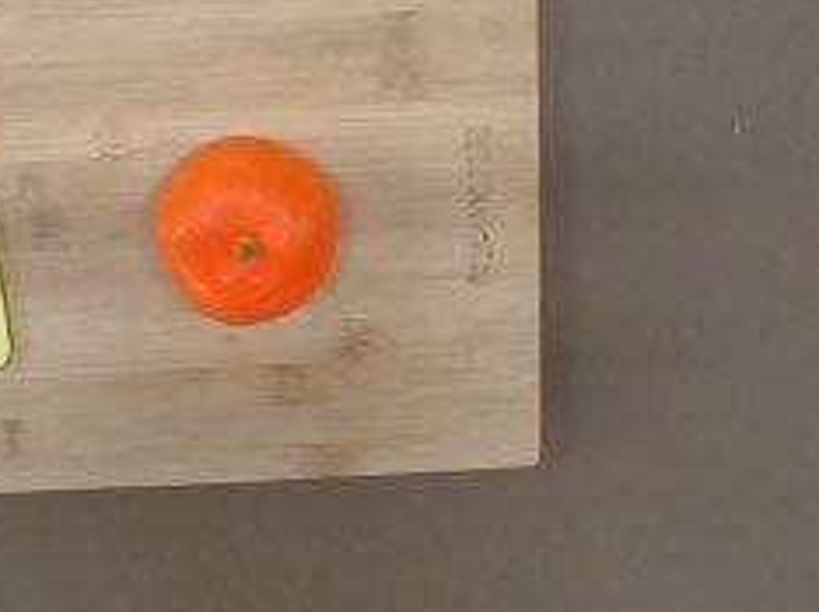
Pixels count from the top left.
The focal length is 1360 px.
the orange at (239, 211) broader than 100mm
nope
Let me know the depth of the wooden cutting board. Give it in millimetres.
564
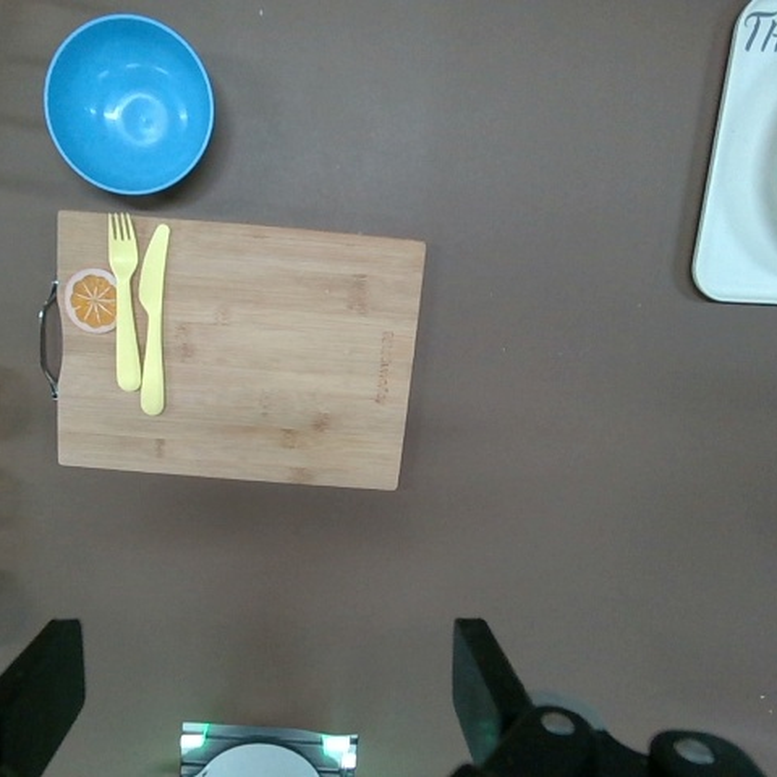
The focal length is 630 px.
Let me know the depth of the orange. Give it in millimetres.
566
